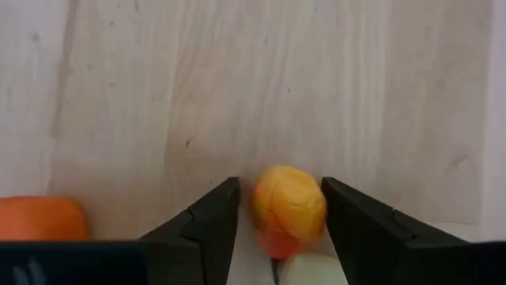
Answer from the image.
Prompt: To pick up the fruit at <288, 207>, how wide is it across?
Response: 26 millimeters

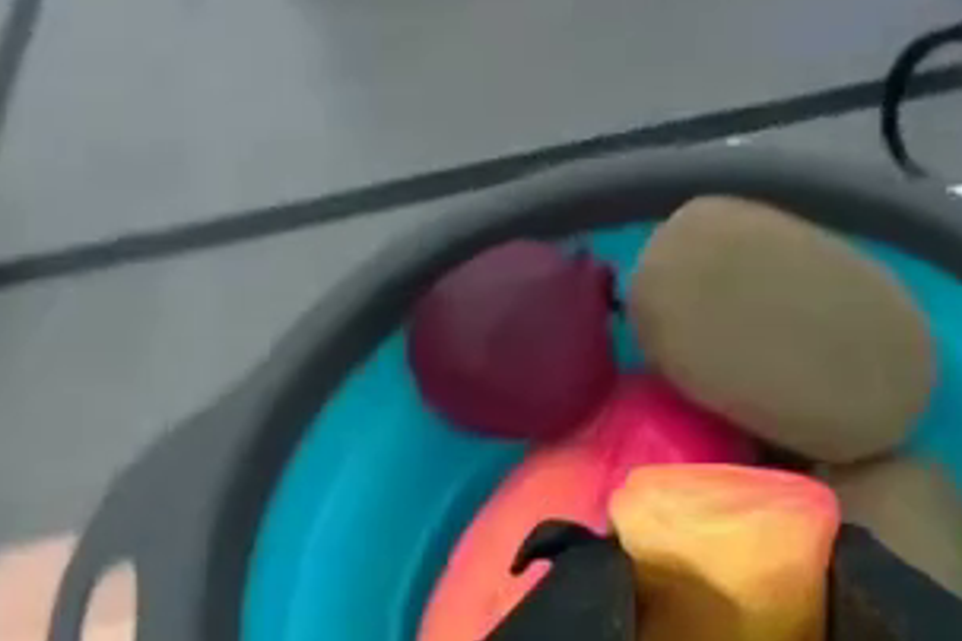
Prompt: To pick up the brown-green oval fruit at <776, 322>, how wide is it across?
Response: 45 millimeters

